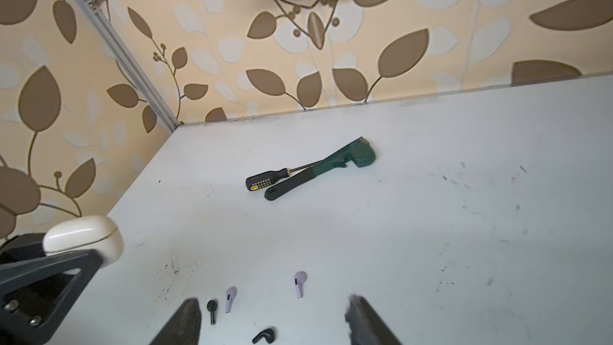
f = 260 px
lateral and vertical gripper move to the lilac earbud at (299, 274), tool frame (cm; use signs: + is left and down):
[-4.2, 22.7]
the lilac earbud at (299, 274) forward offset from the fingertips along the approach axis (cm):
21.7
